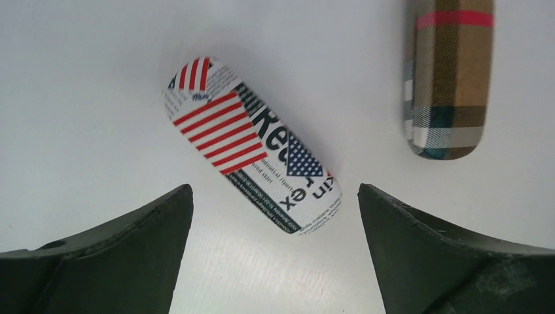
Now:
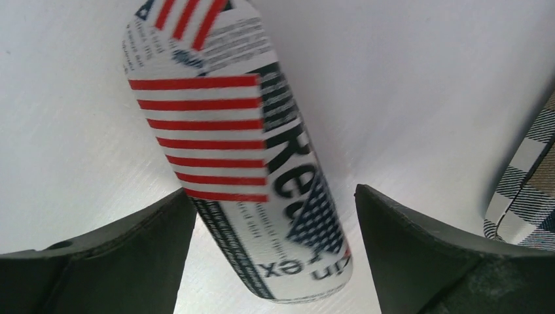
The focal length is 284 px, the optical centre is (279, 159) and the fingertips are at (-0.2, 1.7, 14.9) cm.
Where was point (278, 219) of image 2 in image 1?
[277, 164]
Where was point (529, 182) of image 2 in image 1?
[415, 105]
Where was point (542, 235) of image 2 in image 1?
[434, 132]
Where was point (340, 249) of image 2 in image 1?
[323, 173]
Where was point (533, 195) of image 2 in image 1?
[418, 111]
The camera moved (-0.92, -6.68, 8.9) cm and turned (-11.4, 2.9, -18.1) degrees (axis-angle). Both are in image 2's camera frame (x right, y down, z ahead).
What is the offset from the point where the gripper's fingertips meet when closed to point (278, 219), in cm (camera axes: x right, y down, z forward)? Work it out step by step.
Same point in image 1: (277, 164)
Lens distortion: small
With the camera's turn undone = (277, 164) rotated by (11.4, -2.9, 18.1) degrees = (270, 105)
Parallax in y = 105 - 219 = -114 px
Pixels from centre = 105 - 159 = -54 px
Depth = (focal length × move down - pixels from centre × move ahead) / parallax = (284 × (-6.68) - (-54) × 8.9) / (-114) = (-1897.12 - (-480.6)) / (-114) = -1416.52 / (-114) = 12.4 cm
Right of the camera = (x - centre x) × depth / focal length = (278 - 279) × 12.4 / 284 = 0.0 cm
Down from the camera = (y - centre y) × depth / focal length = (219 - 159) × 12.4 / 284 = 2.6 cm
From the fingertips = (right, down, depth) - fingertips = (0.0, 2.6, 12.4) - (-0.2, 1.7, 14.9) = (0.2, 0.9, -2.5) cm
Would closing now pinch that exact spot? maybe
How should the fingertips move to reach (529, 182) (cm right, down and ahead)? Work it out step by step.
Same point in image 1: (415, 105)
Lens distortion: small
With the camera's turn undone = (415, 105) rotated by (11.4, -2.9, 18.1) degrees = (422, 91)
Parallax in x = 422 - 529 = -107 px
Pixels from centre = 422 - 279 = 143 px
Depth = (focal length × move right - pixels from centre × move ahead) / parallax = (284 × (-0.92) - 143 × 8.9) / (-107) = (-261.28 - 1272.7) / (-107) = -1533.98 / (-107) = 14.3 cm
Right of the camera ≈ 12.8 cm
Down from the camera ≈ 1.2 cm
From the fingertips = (right, down, depth) - fingertips = (12.8, 1.2, 14.3) - (-0.2, 1.7, 14.9) = (13.0, -0.5, -0.6) cm
Would closing now pinch that exact spot? no
